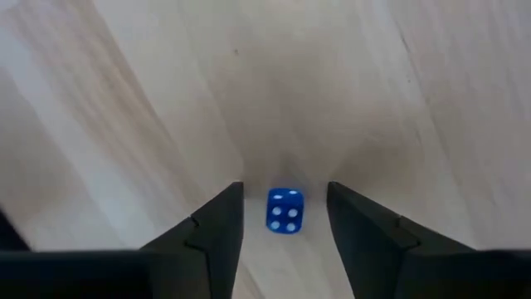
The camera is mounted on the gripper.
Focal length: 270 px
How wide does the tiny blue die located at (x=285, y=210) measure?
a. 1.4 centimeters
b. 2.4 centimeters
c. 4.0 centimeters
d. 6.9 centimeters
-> a
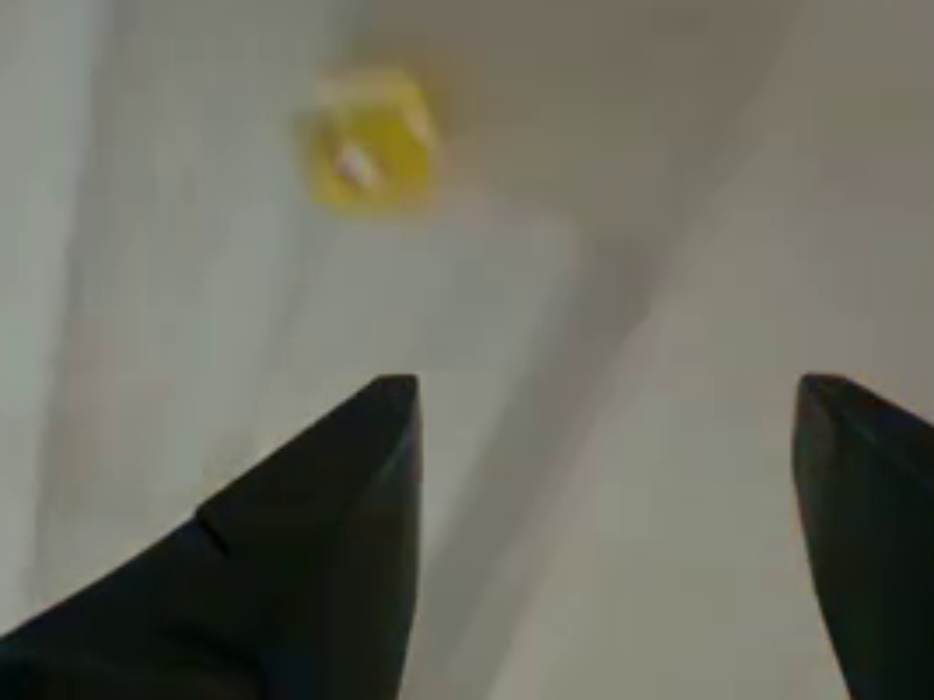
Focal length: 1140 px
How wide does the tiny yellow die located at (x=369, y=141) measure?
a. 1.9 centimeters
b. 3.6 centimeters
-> a
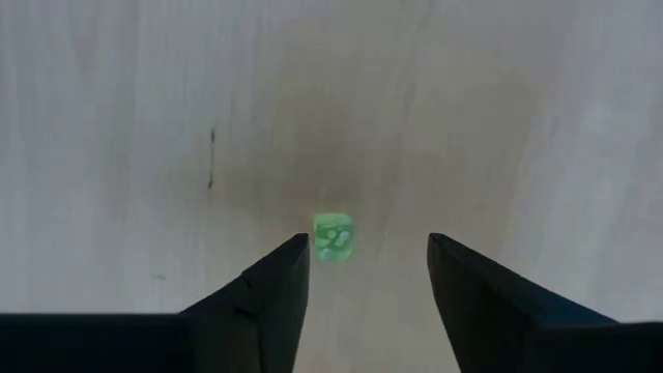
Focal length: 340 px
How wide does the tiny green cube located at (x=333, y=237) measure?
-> 1.4 centimeters.
